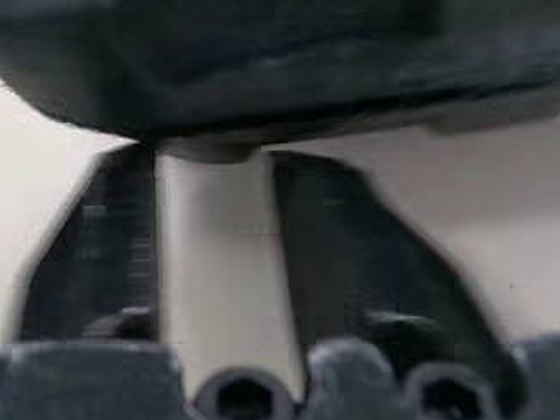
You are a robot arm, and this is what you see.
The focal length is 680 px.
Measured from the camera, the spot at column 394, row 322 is 7.1 centimeters away.
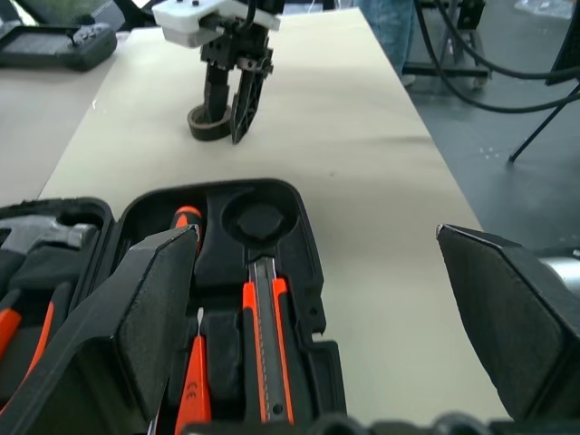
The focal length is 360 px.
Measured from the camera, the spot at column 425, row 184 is 31.5 centimeters away.
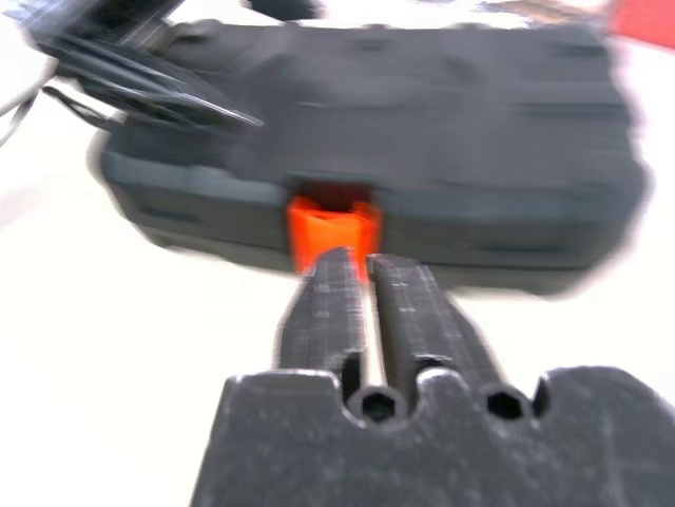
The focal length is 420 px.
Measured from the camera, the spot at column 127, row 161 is 18.7 centimeters away.
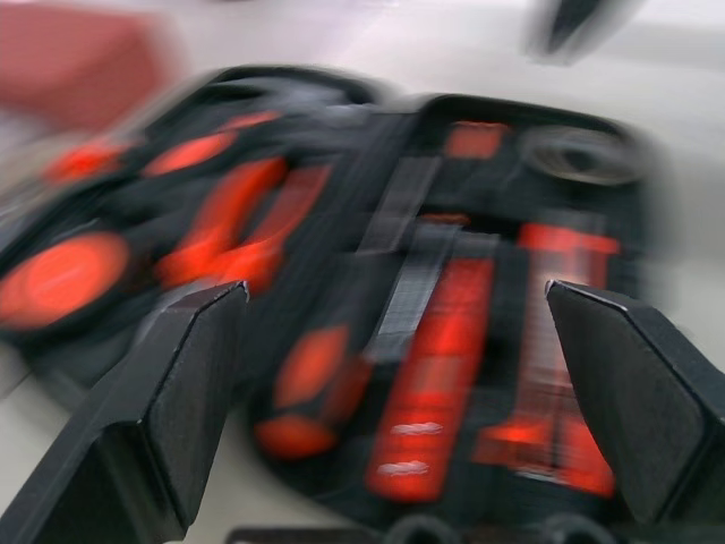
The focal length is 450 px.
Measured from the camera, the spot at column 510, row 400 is 16.4 centimeters away.
